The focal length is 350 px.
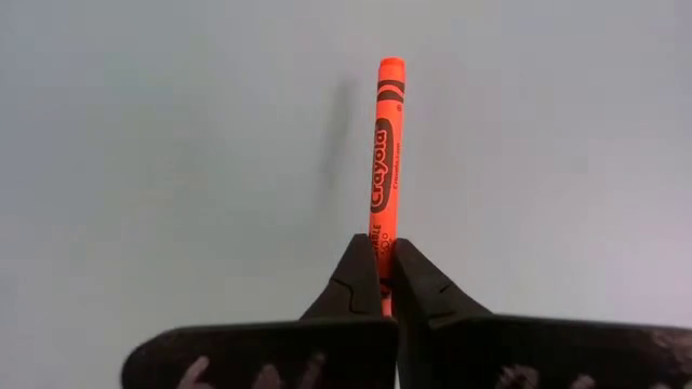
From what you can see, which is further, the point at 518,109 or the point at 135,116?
the point at 518,109

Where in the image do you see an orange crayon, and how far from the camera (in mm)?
(385, 151), 100 mm

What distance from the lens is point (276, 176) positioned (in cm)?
13.1

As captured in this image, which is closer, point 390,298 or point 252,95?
point 390,298

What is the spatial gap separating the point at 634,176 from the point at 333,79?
182 mm

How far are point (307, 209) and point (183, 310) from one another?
60 mm

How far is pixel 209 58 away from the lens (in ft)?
0.378

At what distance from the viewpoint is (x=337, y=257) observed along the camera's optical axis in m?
0.147

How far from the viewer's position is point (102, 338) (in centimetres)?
12.4

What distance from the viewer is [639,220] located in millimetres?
207

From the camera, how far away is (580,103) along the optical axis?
0.563 feet

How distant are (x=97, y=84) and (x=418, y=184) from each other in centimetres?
12.0

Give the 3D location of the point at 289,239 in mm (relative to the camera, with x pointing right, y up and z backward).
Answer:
(-24, -18, -138)

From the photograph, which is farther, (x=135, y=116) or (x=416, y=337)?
(x=135, y=116)

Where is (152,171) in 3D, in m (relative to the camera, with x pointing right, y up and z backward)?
(-0.066, 0.007, -0.117)

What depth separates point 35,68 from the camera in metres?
0.101

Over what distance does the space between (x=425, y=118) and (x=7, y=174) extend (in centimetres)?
14.3

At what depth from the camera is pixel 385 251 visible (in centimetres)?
9.5
